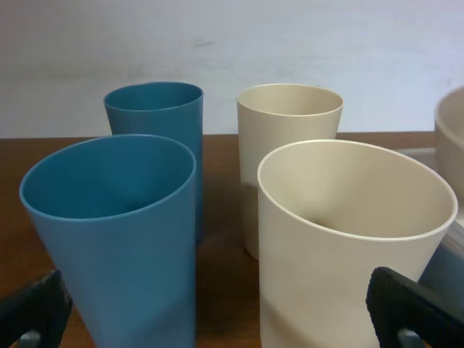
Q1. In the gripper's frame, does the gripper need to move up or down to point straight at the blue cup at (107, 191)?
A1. Down.

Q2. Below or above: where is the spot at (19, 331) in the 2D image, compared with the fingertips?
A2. Below.

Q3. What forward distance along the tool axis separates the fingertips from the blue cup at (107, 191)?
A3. Approx. 4.4 inches.

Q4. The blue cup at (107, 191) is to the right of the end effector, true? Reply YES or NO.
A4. NO.

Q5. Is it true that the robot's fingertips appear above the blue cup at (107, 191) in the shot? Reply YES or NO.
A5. NO.

